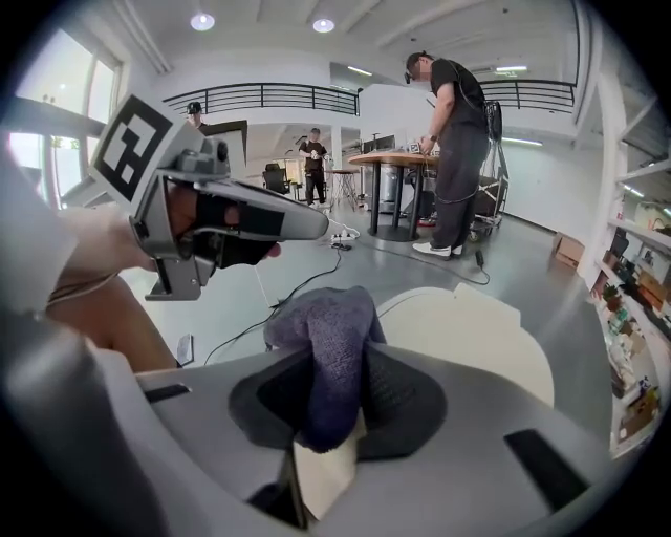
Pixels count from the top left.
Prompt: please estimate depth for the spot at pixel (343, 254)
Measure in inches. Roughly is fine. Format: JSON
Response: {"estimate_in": 49}

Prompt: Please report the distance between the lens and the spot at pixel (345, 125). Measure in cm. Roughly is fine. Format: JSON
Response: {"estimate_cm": 415}

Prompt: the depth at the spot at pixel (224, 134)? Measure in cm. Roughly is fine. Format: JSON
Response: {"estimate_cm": 35}

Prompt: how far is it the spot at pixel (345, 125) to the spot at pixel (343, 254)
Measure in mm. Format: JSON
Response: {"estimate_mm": 5298}

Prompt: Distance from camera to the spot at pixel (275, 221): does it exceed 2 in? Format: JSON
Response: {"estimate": true}

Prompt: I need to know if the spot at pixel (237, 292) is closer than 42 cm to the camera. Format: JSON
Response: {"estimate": false}

